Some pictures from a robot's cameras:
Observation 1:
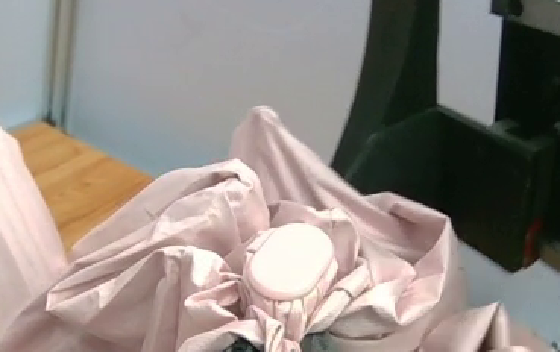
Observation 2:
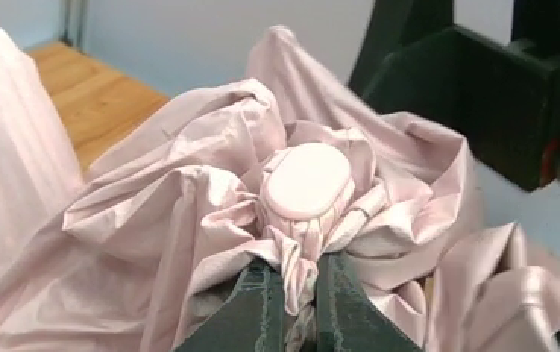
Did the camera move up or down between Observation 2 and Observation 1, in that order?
up
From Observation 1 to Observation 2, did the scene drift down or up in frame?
up
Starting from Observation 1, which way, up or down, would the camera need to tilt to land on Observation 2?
down
